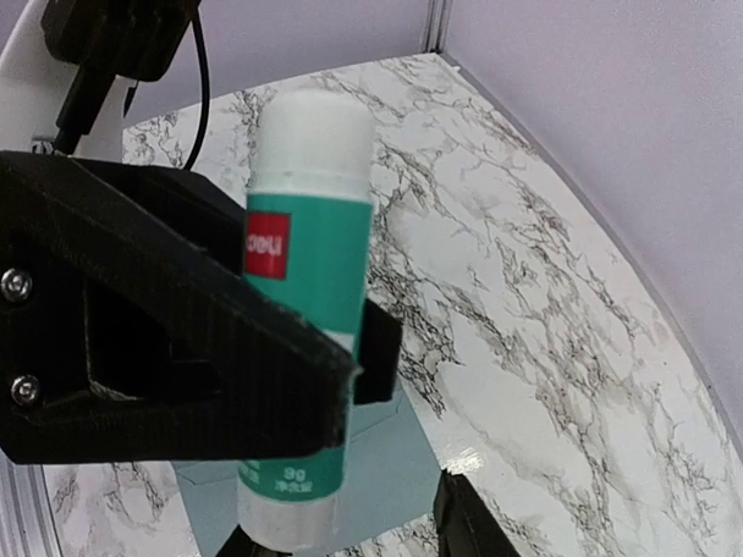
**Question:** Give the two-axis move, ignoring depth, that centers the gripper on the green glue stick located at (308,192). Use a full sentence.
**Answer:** Aligning the claw with the green glue stick located at (308,192) in the tool frame takes 0.7 cm left and 7.5 cm up.

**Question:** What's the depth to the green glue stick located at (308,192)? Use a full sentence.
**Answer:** Measured from the camera, the green glue stick located at (308,192) is 5.5 cm away.

